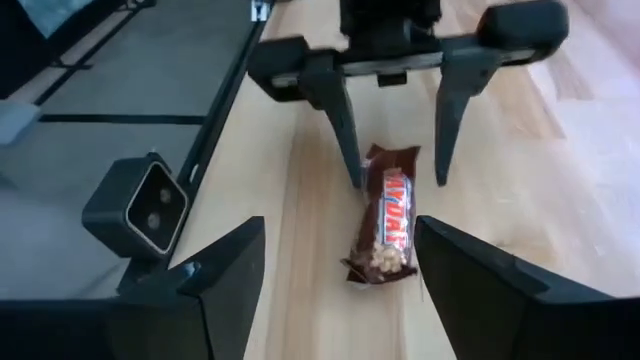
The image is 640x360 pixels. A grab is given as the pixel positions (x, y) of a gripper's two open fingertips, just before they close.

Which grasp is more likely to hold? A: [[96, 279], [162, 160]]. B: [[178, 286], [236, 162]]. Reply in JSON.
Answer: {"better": "A", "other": "misses"}

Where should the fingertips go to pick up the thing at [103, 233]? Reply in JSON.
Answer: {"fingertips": [[105, 279], [183, 160]]}

